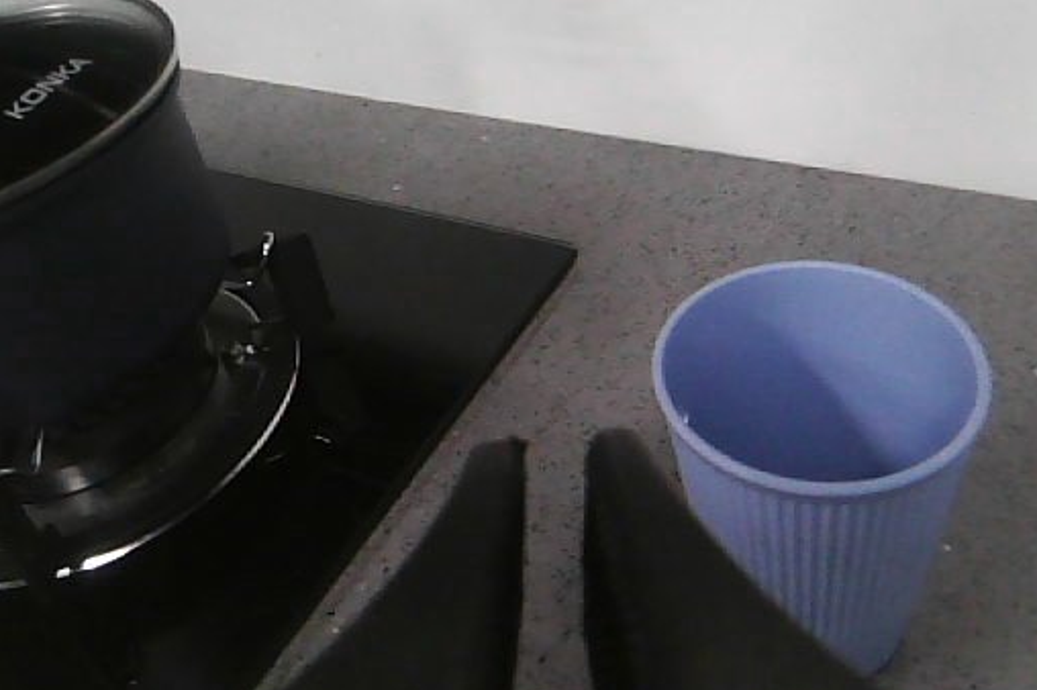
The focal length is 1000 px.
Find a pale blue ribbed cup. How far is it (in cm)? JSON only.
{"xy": [825, 390], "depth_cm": 30.1}
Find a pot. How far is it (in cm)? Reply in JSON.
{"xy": [64, 239], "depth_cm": 31.0}
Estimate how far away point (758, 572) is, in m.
0.26
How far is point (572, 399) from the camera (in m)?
0.41
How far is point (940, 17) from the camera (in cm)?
43.7
